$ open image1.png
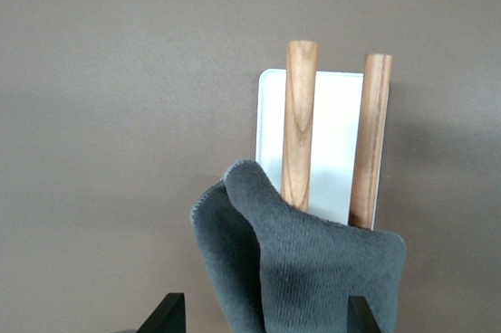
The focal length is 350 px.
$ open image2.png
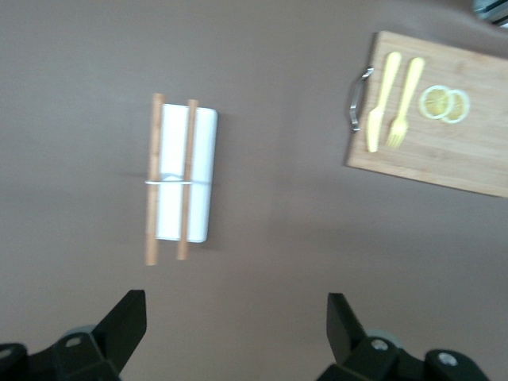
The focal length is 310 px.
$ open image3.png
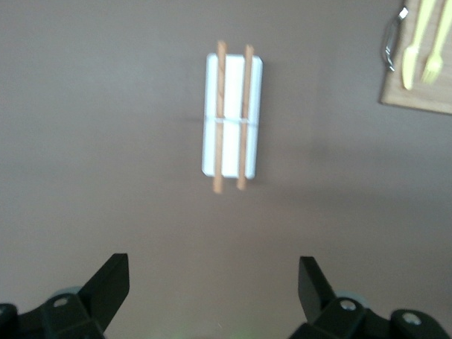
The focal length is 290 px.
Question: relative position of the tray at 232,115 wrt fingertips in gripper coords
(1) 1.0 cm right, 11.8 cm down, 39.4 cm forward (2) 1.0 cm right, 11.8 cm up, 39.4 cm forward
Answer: (2) 1.0 cm right, 11.8 cm up, 39.4 cm forward

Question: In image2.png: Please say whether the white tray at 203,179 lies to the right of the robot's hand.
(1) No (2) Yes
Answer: (1) No

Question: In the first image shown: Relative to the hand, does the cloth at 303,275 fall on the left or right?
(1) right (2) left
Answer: (1) right

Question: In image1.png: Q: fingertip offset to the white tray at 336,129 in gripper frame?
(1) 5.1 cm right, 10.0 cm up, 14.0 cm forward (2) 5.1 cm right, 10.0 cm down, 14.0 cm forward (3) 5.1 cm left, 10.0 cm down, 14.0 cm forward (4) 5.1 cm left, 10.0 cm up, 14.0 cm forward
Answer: (1) 5.1 cm right, 10.0 cm up, 14.0 cm forward

